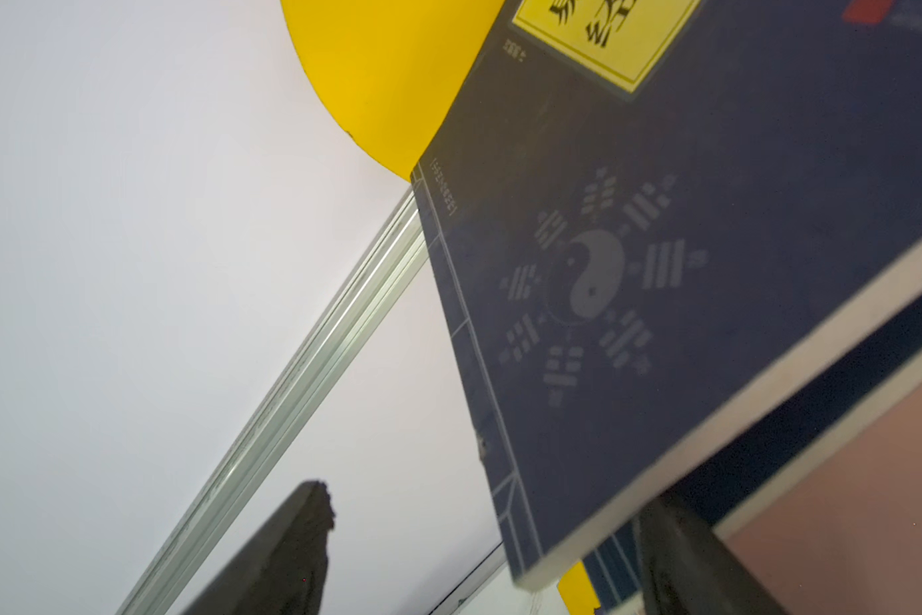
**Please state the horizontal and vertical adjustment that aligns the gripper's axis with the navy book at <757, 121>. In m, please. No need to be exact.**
right 0.06, up 0.07

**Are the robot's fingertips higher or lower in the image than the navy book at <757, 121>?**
lower

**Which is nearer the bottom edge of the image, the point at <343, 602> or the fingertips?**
the point at <343, 602>

